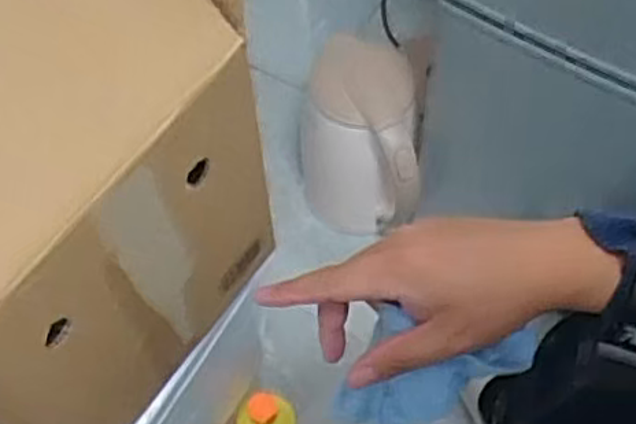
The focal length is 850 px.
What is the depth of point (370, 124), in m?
1.04
